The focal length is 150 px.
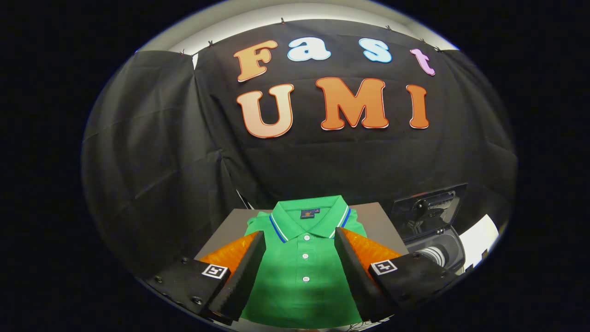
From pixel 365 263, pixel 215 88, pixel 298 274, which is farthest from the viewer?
pixel 215 88

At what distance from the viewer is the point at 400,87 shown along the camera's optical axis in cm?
56.6

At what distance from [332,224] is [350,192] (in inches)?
27.24

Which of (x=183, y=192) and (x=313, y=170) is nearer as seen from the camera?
(x=183, y=192)

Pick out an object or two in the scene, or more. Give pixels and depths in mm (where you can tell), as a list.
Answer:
- grey table [377,219]: 273 mm
- folded green polo shirt [304,263]: 178 mm
- washing machine [438,251]

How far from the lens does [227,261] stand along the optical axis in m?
0.078

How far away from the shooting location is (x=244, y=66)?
0.631m

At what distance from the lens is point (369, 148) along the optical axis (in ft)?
2.479

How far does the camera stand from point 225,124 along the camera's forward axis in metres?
0.816

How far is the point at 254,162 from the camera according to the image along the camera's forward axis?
903 millimetres

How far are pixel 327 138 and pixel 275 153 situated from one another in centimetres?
31.0

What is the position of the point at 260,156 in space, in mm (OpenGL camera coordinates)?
(-237, 85, -878)

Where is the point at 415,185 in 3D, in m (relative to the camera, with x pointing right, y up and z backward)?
(0.819, -0.135, -0.794)

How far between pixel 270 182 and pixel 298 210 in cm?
66.9

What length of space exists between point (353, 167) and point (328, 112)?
37.6 cm

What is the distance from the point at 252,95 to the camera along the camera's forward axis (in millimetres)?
705

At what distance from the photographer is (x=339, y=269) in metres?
0.158

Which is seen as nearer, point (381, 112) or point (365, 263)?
point (365, 263)
